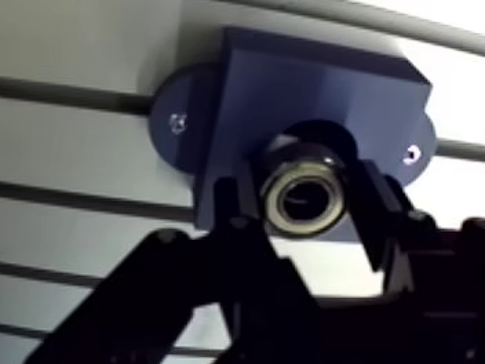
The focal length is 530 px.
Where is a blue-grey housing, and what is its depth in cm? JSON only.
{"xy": [320, 91], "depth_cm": 17.7}
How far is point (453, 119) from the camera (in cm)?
21.6
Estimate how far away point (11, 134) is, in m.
0.206
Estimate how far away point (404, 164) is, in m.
0.212
